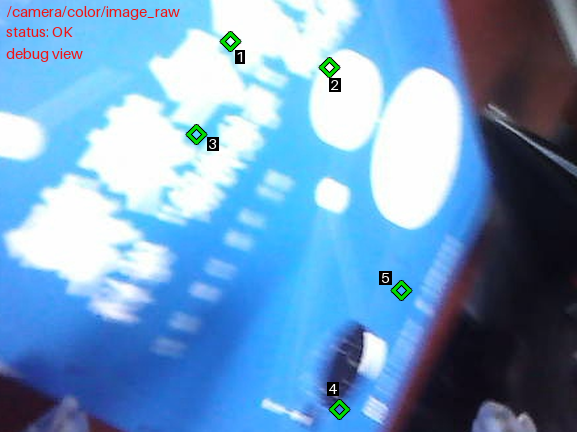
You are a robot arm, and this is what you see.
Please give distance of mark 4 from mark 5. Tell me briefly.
That's roughly 4.9 cm.
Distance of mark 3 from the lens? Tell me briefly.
Around 13.6 cm.
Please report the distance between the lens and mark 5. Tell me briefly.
Looks like 22.7 cm.
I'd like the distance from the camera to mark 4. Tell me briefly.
21.1 cm, roughly.
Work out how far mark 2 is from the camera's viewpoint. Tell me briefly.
Approximately 16.5 cm.
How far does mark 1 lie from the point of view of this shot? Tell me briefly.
Around 13.7 cm.
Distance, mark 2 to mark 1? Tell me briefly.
Estimated: 3.7 cm.
